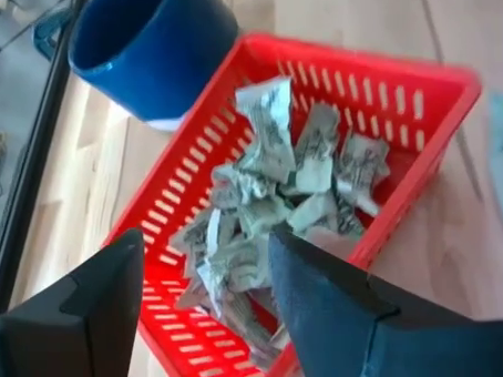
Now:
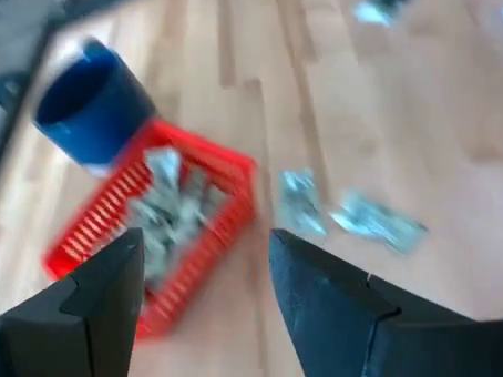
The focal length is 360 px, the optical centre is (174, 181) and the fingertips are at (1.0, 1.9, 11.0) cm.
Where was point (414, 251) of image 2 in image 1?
out of view
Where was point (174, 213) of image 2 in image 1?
[287, 181]
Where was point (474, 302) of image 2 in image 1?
out of view
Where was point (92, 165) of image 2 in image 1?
[159, 120]
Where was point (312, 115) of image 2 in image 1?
out of view
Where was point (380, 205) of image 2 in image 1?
out of view
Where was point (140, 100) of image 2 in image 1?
[216, 13]
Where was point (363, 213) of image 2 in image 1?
out of view
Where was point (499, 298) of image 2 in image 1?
out of view
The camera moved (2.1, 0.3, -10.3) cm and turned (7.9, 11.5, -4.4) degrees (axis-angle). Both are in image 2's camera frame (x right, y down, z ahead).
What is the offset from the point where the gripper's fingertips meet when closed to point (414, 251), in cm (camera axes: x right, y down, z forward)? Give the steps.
Match in image 1: out of view, so can't triangulate
Depth ~ 22.1 cm
Right of the camera ~ 14.9 cm
Down from the camera ~ 4.3 cm
From the fingertips = (right, down, depth) - fingertips = (14.9, 4.3, 22.1) - (1.0, 1.9, 11.0) = (13.9, 2.4, 11.1) cm
Would closing now pinch that exact spot? no
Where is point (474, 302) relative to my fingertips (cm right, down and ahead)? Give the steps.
Match in image 1: out of view, so can't triangulate
Depth ~ 19.5 cm
Right of the camera ~ 16.5 cm
Down from the camera ~ 6.6 cm
From the fingertips = (right, down, depth) - fingertips = (16.5, 6.6, 19.5) - (1.0, 1.9, 11.0) = (15.5, 4.7, 8.5) cm
Would closing now pinch that exact spot? no
